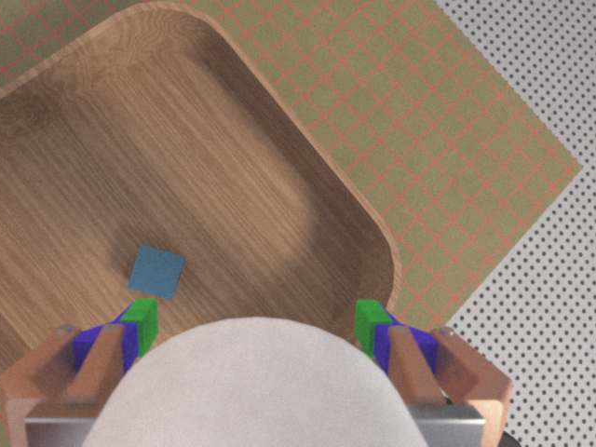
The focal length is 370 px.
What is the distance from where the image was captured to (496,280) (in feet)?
4.451

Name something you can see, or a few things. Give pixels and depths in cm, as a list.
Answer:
- block (156, 272): 28.4 cm
- bin (118, 179): 30.5 cm

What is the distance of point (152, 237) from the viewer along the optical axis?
30.7cm

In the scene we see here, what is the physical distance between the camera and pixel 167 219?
12.27 inches

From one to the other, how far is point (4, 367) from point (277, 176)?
0.828 ft

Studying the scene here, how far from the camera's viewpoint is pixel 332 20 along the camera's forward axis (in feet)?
1.210

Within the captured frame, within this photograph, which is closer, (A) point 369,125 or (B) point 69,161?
(B) point 69,161

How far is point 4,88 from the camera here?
0.772ft

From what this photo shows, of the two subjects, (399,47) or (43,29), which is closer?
(43,29)

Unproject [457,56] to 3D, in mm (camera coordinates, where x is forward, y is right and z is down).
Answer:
(398, 162, -171)

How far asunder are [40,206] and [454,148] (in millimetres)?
385

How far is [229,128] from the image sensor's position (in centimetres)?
33.2

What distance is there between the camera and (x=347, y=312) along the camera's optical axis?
335 mm

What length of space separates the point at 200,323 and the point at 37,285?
0.445ft

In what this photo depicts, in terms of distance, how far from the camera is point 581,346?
4.627 ft

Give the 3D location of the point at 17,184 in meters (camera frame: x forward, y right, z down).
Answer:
(0.285, -0.231, -0.032)

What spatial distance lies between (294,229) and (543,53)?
160.8 centimetres
